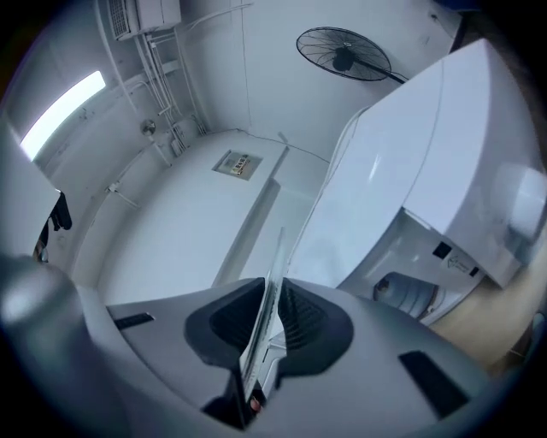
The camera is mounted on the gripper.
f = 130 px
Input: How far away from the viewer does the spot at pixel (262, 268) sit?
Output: 116.7 centimeters.
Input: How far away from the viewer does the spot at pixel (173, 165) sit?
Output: 155.4 centimeters.
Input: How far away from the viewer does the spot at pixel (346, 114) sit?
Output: 108.4 centimeters.
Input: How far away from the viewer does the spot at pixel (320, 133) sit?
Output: 140.8 centimeters.
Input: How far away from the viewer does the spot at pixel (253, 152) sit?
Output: 164.7 centimeters.
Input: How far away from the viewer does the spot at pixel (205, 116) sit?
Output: 168.8 centimeters.
